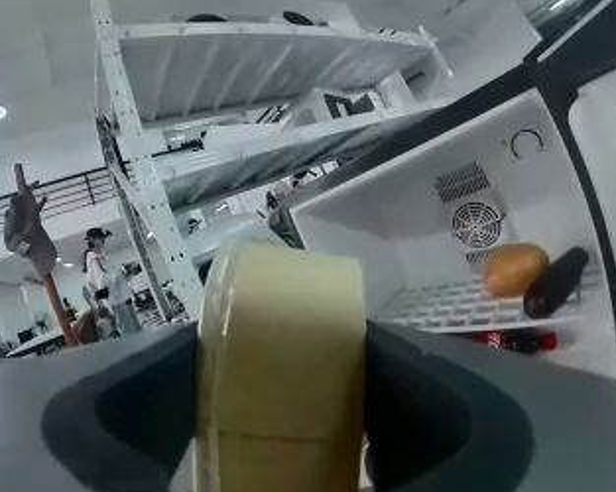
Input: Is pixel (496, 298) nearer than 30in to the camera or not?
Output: Yes.
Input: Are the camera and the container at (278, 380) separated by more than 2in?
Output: Yes.
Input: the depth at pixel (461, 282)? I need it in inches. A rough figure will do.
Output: 21in.
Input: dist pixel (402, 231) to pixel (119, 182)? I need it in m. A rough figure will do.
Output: 0.99m.
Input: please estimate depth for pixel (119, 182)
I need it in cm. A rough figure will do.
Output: 97cm.
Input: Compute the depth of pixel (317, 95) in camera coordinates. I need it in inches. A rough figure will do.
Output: 46in.
